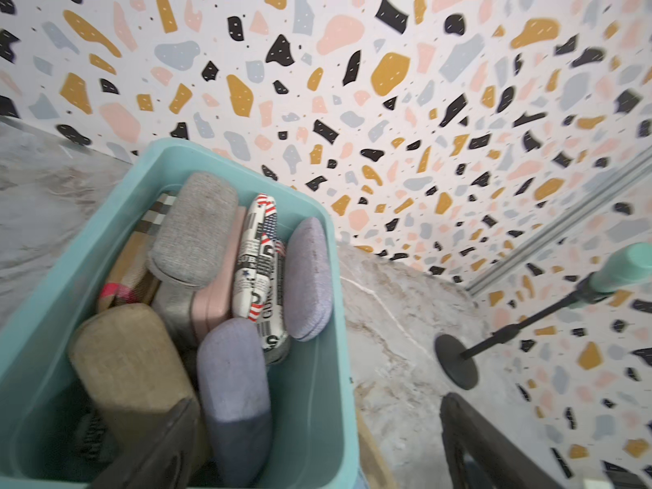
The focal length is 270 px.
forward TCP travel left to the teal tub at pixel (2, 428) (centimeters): 3.0
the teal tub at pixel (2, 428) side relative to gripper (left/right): left
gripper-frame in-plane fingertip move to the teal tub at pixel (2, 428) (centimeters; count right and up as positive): (-17.1, -5.8)
